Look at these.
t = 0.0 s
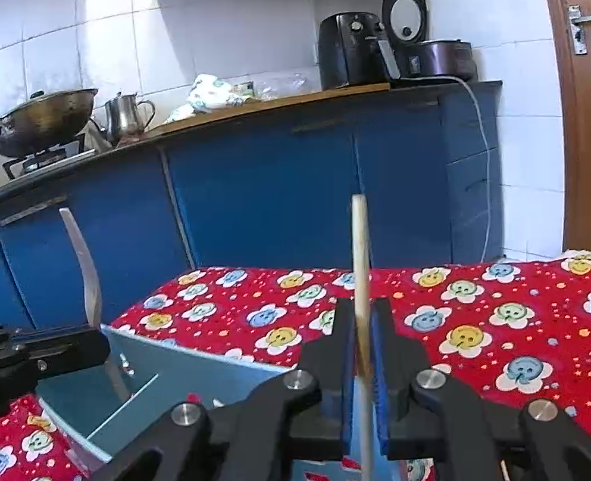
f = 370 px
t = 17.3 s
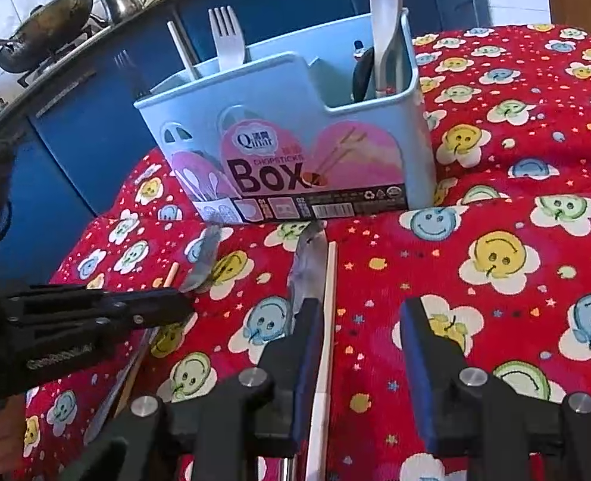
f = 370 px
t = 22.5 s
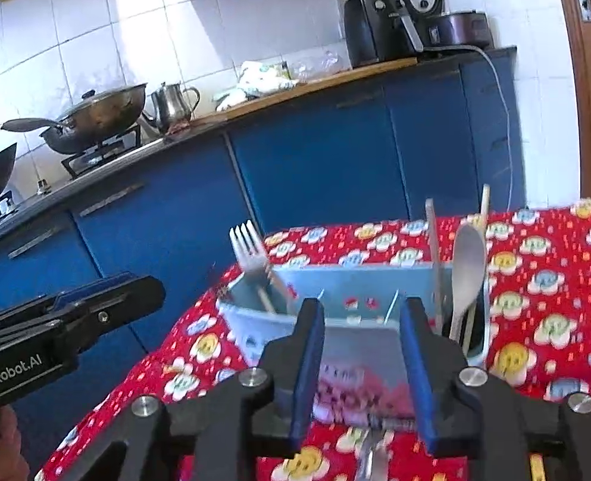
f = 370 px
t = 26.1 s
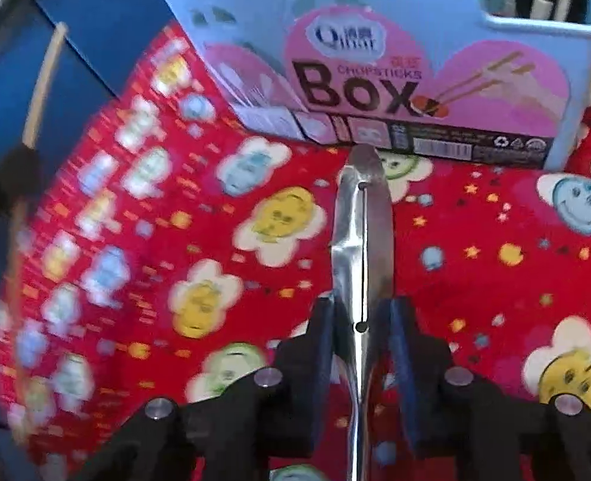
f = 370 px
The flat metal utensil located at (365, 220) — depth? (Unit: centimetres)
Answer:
12.8 centimetres
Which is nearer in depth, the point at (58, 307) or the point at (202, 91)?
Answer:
The point at (58, 307)
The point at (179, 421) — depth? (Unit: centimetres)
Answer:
7.2 centimetres
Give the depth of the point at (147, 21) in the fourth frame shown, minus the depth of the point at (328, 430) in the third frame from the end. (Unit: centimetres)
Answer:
42.0 centimetres
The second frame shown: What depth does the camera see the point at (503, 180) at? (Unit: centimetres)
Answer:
20.7 centimetres
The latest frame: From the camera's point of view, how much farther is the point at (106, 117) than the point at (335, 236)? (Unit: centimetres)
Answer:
16.9 centimetres
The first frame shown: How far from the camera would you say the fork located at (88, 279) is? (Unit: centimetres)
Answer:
15.8 centimetres
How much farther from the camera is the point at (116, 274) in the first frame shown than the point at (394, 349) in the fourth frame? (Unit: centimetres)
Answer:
56.3 centimetres
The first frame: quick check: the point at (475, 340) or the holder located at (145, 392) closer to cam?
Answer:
The holder located at (145, 392)
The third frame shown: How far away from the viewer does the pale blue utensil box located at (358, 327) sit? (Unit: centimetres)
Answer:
20.4 centimetres
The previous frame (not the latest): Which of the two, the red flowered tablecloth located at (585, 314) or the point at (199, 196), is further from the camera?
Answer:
The point at (199, 196)
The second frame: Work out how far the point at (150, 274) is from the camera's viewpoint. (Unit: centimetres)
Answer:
26.7 centimetres
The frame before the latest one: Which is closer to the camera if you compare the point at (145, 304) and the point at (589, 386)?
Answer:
The point at (145, 304)
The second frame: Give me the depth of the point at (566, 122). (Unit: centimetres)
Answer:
19.4 centimetres
